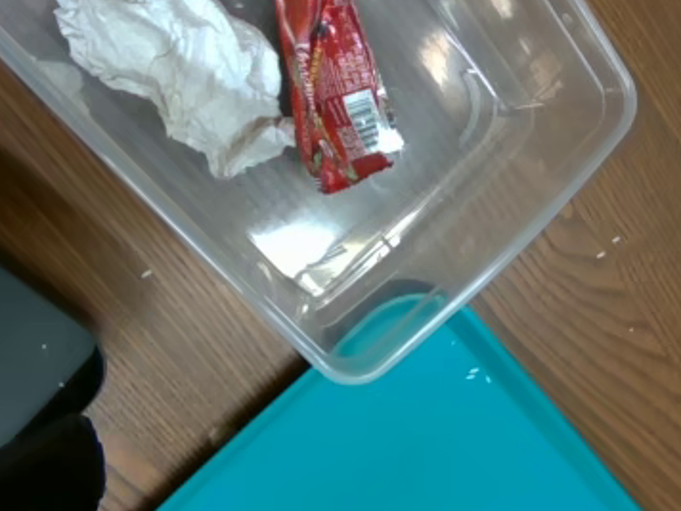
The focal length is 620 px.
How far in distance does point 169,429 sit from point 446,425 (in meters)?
0.162

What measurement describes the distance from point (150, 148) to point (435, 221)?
0.523 feet

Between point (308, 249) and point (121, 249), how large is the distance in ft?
0.315

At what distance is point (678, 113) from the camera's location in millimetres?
388

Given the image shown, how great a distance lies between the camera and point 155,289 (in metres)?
0.336

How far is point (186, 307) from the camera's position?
0.341 metres

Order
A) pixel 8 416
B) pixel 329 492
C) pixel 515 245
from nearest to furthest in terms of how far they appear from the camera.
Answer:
pixel 515 245 < pixel 8 416 < pixel 329 492

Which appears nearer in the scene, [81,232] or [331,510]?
[81,232]

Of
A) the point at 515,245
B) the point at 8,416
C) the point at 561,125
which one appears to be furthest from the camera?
the point at 8,416

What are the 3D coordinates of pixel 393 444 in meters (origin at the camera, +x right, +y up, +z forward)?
(0.032, -0.114, 0.377)

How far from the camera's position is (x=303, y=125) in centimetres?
30.0

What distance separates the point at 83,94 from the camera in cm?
30.8

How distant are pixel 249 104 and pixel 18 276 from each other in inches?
5.59

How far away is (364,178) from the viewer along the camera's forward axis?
34.6cm

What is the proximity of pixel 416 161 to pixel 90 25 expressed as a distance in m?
0.176

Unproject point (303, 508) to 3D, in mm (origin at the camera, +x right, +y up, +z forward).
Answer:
(-21, -147, 371)

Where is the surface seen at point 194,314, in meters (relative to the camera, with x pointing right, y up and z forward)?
(-0.077, -0.031, 0.343)

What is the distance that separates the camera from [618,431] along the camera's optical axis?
41.8 centimetres

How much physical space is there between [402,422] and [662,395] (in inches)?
7.67

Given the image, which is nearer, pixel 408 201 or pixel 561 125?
pixel 561 125

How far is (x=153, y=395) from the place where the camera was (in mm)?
345

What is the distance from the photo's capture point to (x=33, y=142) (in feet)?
1.024

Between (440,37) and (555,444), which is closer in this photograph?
(440,37)
